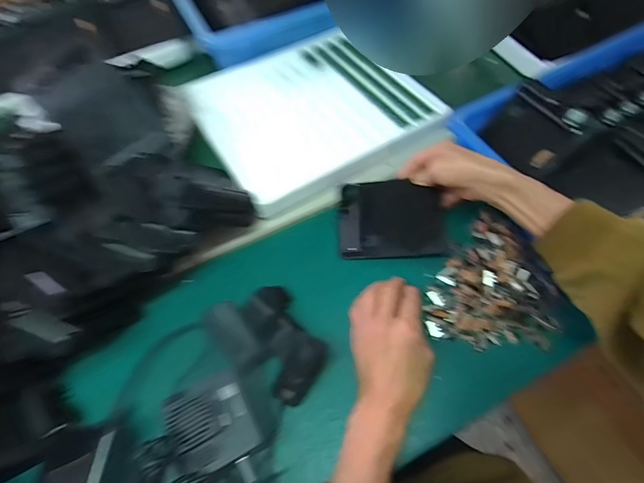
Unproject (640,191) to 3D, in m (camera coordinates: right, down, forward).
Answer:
(0.396, -0.062, 0.438)

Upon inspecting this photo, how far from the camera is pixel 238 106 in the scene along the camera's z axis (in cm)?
58.8

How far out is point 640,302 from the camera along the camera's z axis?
0.294 meters

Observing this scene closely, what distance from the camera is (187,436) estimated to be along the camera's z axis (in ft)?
1.038

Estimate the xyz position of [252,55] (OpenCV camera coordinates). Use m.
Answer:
(-0.119, -0.321, 0.642)

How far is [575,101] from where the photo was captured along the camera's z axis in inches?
20.36

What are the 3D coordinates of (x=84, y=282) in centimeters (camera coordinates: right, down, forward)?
(-22.4, 3.9, 36.2)

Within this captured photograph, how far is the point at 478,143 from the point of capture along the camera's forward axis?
44.7cm

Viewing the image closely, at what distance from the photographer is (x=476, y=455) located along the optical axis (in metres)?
0.473

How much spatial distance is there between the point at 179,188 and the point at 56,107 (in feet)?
0.870

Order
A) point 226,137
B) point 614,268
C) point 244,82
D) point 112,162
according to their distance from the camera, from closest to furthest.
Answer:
point 614,268, point 112,162, point 226,137, point 244,82

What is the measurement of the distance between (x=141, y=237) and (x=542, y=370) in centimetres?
44.3

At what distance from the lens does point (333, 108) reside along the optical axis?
58.7cm

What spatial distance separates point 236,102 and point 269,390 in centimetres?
43.7

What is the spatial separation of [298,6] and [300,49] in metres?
0.065

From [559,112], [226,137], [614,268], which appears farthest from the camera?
[226,137]

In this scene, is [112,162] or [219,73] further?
[219,73]

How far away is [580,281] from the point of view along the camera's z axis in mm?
323

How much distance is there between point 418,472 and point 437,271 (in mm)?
274

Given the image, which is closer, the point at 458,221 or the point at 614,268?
the point at 614,268

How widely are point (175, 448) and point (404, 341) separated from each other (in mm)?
214

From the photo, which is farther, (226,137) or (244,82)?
(244,82)

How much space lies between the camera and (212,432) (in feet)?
1.060
